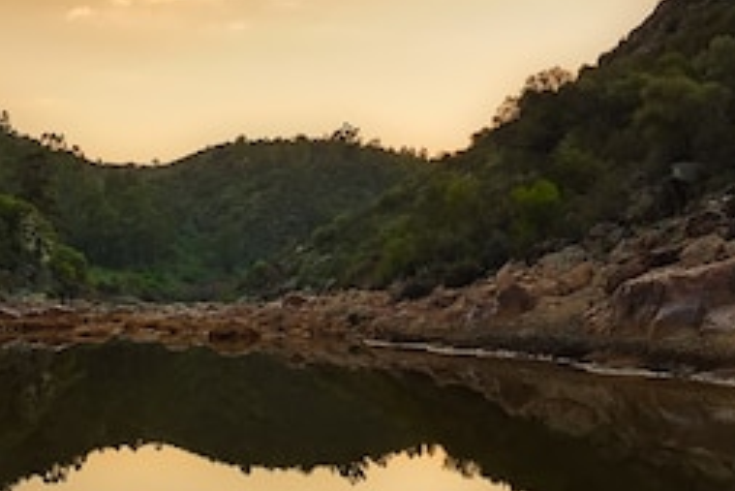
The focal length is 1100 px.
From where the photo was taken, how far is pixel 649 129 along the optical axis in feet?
176

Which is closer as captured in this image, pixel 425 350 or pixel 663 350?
pixel 663 350

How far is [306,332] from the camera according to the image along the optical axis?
2211 inches

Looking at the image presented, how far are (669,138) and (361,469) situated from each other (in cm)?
3756

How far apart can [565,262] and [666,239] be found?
6.50 metres

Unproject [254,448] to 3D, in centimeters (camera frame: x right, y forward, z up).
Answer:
(-222, 2119, -392)

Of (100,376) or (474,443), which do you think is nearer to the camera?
(474,443)

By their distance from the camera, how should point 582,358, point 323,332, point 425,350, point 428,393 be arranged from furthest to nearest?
point 323,332, point 425,350, point 582,358, point 428,393

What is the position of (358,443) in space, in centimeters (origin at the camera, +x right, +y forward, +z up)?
(-21, 2143, -381)

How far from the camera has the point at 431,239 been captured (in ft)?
225

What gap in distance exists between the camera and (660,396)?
83.6 ft

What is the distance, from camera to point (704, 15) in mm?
78533

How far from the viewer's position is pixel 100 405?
27.5m

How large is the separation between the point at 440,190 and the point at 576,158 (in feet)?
67.0

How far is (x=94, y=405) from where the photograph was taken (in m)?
27.4

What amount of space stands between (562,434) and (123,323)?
45411mm

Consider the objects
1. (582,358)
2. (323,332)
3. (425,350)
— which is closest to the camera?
(582,358)

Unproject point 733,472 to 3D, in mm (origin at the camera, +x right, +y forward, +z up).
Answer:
(5153, 16415, -3217)

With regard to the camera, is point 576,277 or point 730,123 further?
point 730,123

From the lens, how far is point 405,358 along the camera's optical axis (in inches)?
1595

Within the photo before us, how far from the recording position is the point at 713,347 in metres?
28.4

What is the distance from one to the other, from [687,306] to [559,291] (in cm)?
987

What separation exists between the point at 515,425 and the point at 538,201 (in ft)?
111
